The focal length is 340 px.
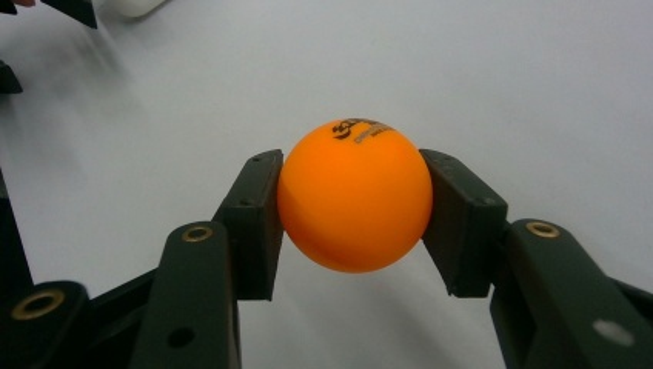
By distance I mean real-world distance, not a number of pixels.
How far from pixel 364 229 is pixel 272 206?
2.4 centimetres

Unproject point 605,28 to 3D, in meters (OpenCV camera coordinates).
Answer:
(0.151, -0.084, 0.179)

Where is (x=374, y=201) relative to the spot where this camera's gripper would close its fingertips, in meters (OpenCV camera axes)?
(0.003, -0.002, -0.032)

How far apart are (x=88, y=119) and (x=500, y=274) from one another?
28.5 cm

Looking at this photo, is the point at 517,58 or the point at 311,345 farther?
the point at 517,58

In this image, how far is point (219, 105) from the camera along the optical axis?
220 millimetres

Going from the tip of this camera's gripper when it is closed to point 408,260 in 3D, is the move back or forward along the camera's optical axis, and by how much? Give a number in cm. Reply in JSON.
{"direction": "forward", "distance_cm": 3.6}

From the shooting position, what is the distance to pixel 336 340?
13.9 cm

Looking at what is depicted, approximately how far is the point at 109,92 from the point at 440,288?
0.269 meters

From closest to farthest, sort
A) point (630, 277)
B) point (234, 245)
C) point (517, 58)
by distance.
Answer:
point (234, 245) → point (630, 277) → point (517, 58)

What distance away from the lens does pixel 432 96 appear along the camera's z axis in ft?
0.607

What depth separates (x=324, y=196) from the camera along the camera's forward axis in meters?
0.081

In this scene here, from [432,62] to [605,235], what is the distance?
0.122 meters

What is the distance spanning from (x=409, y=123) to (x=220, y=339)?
15.5 centimetres

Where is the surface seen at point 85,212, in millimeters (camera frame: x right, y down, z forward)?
(-148, 18, 205)

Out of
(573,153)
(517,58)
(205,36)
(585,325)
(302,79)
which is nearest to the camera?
(585,325)

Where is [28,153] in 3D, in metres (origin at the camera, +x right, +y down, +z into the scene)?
(-0.219, -0.023, 0.244)

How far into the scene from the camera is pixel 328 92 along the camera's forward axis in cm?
20.2

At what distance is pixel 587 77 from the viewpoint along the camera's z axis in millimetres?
169

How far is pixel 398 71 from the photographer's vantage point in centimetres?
19.8

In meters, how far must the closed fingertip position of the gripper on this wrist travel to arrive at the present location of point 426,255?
0.055

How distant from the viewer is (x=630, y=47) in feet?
0.560

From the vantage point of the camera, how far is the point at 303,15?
242 mm

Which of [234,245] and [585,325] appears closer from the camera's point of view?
[585,325]

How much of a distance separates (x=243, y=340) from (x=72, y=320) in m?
0.105

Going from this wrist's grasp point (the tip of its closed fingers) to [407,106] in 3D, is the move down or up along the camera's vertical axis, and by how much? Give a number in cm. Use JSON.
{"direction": "up", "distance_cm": 4.9}

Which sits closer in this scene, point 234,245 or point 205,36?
point 234,245
